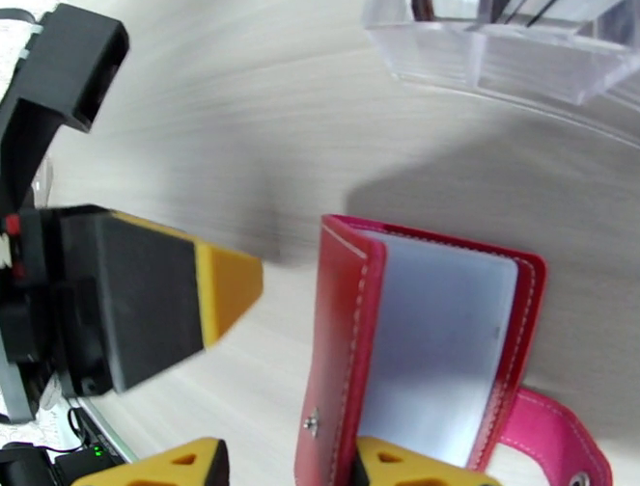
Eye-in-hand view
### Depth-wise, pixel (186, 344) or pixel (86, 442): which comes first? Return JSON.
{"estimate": "pixel (186, 344)"}

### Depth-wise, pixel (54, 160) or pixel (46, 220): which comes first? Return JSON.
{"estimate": "pixel (46, 220)"}

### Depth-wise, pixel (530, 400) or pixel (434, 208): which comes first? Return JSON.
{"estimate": "pixel (530, 400)"}

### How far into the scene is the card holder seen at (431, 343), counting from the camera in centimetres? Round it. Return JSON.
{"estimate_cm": 12}

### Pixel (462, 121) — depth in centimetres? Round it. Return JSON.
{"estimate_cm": 12}

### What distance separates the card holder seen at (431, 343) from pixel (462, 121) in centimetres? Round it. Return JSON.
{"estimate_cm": 7}

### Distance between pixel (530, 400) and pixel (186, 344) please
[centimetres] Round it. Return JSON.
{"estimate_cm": 11}

